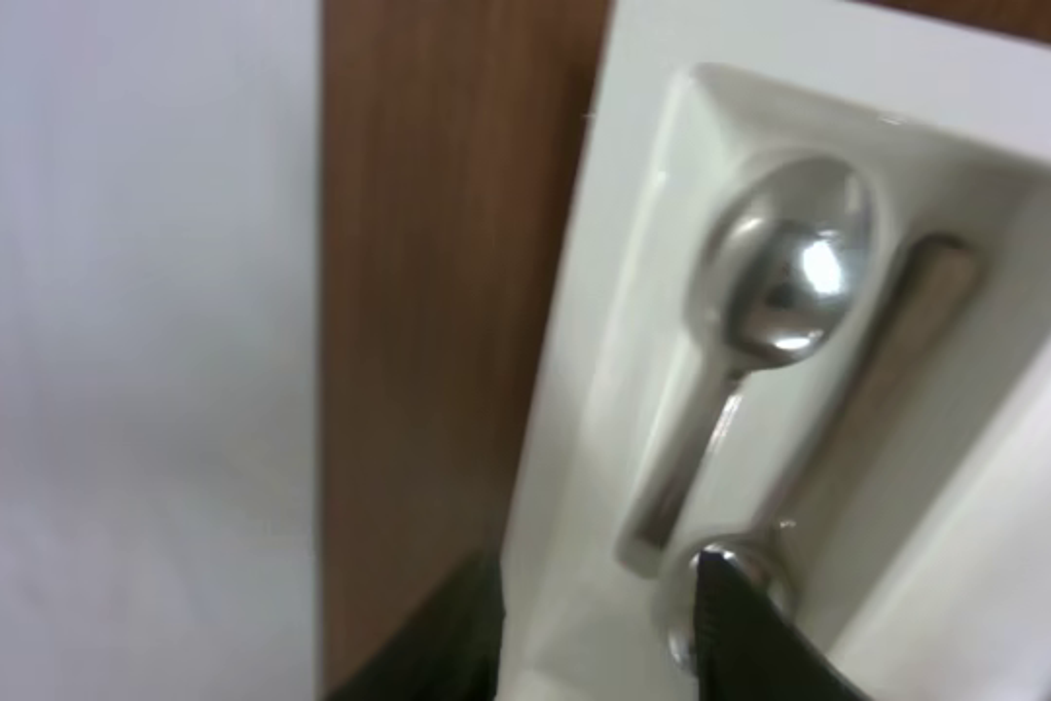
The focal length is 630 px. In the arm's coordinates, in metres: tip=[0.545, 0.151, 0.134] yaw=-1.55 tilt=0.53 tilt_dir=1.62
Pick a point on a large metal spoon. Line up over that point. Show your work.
Large metal spoon: at (779, 281)
Going straight down, the gripper lands at: (801, 311)
Gap right in the image ~ -0.008 m
Gap up in the image ~ 0.008 m
Image right, in the arm's axes = (cos(yaw), sin(yaw)) = (cos(-1.55), sin(-1.55)) = (0.021, -1.000)
Image up, in the arm's axes = (-sin(yaw), cos(yaw)) = (1.000, 0.021)
Move = gap right * image right + gap up * image up = -0.008 * (0.021, -1.000) + 0.008 * (1.000, 0.021) = (0.008, 0.008) m
Target = tip + move = (0.545, 0.151) + (0.008, 0.008) = (0.553, 0.159) m
Distance to move = sqrt(0.008**2 + 0.008**2) = 0.011 m
Lined up before the move (within 0.02 m)? 0.011 < 0.02, so yes
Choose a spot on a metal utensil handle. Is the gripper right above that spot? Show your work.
Metal utensil handle: at (705, 429)
Going straight down, the gripper lands at: (801, 311)
Gap right in the image ~ -0.027 m
Gap up in the image ~ -0.053 m
Image right, in the arm's axes = (cos(yaw), sin(yaw)) = (cos(-1.55), sin(-1.55)) = (0.021, -1.000)
Image up, in the arm's axes = (-sin(yaw), cos(yaw)) = (1.000, 0.021)
Move = gap right * image right + gap up * image up = -0.027 * (0.021, -1.000) + (-0.053) * (1.000, 0.021) = (-0.054, 0.026) m
Target = tip + move = (0.545, 0.151) + (-0.054, 0.026) = (0.491, 0.177) m
Distance to move = sqrt((-0.054)**2 + 0.026**2) = 0.060 m
Lined up (within 0.02 m)? 0.060 >= 0.02, so no
